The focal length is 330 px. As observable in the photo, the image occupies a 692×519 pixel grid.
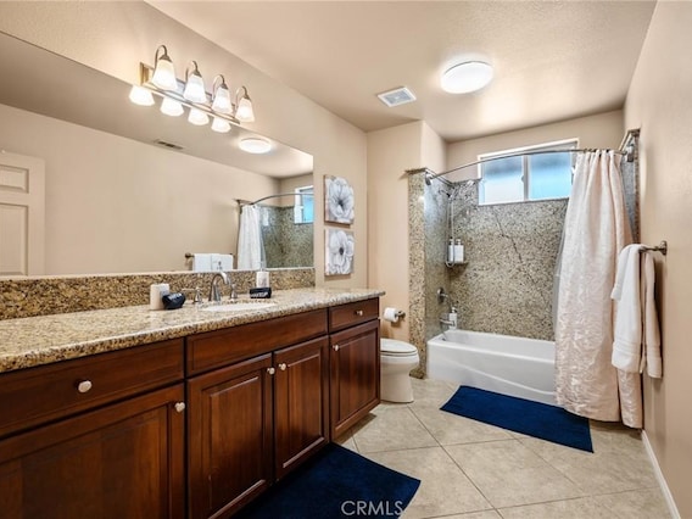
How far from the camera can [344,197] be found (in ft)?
9.60

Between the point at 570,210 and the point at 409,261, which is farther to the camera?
the point at 409,261

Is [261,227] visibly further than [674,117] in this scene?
Yes

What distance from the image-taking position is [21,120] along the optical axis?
3.96 feet

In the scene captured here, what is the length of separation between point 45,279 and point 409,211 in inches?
103

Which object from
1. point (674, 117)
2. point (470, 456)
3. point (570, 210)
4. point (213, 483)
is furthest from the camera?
point (570, 210)

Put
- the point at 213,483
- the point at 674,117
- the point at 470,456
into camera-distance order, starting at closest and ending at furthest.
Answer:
1. the point at 213,483
2. the point at 674,117
3. the point at 470,456

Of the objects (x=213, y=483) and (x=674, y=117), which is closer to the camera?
(x=213, y=483)

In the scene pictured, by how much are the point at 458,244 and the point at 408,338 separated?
1.20 meters

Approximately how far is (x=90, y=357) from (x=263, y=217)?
1.48 metres

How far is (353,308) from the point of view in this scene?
2.05 m

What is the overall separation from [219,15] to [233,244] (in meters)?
1.24

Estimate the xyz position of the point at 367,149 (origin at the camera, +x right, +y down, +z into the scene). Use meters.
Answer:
(0.21, -1.12, 3.35)

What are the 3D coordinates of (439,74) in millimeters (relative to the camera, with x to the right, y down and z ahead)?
(638, -1275, 2309)

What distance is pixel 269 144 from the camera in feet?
7.39

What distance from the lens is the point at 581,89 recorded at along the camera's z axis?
255 centimetres

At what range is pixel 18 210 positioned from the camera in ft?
3.90

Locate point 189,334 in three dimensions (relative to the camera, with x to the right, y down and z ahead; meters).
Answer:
(-0.55, 0.26, 1.13)

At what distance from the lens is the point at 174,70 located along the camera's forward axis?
66.1 inches

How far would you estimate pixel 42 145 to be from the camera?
126 cm

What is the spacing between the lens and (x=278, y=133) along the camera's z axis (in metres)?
2.31

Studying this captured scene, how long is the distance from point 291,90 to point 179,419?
2.27m

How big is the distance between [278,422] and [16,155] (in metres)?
1.52
